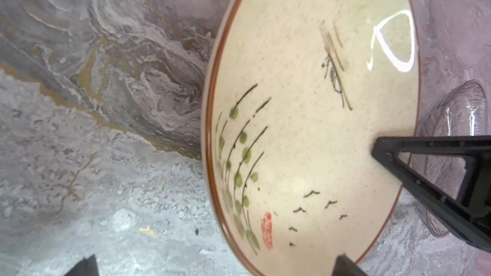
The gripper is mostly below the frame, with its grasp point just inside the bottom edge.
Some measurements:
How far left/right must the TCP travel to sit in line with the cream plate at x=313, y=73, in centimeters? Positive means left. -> -6.1
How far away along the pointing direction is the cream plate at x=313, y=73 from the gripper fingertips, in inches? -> 3.7
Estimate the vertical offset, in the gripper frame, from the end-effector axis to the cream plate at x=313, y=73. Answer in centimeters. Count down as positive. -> -3.8
